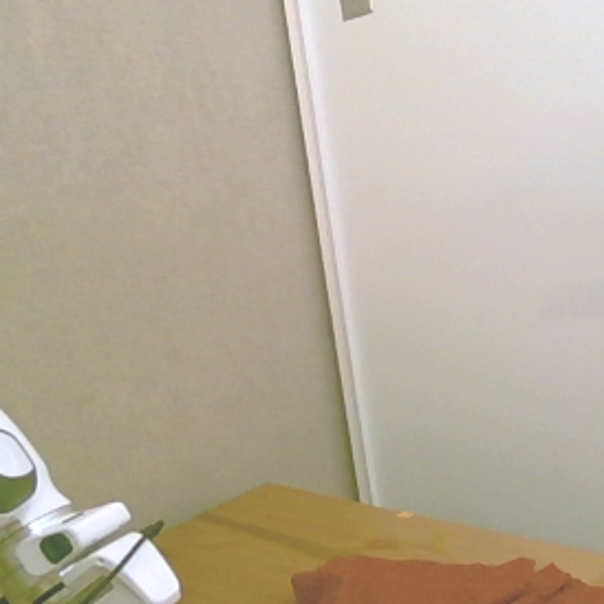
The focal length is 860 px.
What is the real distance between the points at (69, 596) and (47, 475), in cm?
10.9
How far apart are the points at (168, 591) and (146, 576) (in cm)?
2.3
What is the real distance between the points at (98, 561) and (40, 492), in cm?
9.1
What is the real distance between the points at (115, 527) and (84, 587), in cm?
5.8
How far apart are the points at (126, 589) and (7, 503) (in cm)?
11.7
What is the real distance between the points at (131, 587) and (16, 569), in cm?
10.4
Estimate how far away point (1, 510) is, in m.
0.67
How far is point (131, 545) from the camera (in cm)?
72.0
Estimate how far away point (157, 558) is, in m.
0.73
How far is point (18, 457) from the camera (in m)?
0.70
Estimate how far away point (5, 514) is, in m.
0.67
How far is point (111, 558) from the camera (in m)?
0.70
